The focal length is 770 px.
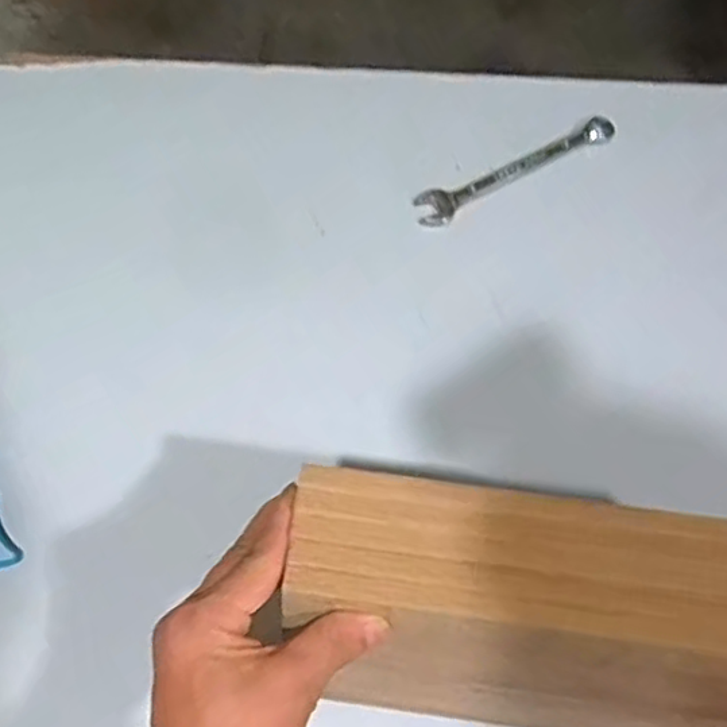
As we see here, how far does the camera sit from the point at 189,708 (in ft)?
1.046

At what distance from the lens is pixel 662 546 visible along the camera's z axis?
36.9 cm

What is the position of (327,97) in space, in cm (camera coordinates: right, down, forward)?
(-3.2, -23.3, 67.8)

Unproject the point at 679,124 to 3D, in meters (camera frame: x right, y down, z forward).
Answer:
(0.276, -0.209, 0.687)

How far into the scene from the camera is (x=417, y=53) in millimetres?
2369

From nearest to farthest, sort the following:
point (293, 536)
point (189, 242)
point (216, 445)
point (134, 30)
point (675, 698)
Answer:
point (293, 536) → point (675, 698) → point (216, 445) → point (189, 242) → point (134, 30)

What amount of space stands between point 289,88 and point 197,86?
0.281 ft

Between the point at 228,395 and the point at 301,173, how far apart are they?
20.1 cm

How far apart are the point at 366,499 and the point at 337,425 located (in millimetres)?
229

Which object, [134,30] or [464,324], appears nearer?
[464,324]

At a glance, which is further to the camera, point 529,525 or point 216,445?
point 216,445

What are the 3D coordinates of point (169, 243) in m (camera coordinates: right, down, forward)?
(-0.166, -0.103, 0.652)

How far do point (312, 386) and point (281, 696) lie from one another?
1.016 feet

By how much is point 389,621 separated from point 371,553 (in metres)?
0.032

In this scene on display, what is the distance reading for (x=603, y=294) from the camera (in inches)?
24.95

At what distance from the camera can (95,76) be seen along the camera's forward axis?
27.96 inches

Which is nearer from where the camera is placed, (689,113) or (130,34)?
(689,113)

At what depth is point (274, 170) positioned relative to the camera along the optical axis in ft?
2.164

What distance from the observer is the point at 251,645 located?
0.333 meters

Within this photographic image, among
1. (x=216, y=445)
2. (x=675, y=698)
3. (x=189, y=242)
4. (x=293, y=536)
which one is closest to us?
(x=293, y=536)

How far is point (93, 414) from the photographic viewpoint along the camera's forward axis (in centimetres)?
58.7

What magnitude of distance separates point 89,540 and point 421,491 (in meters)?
0.275

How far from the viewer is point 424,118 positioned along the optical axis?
0.684 m
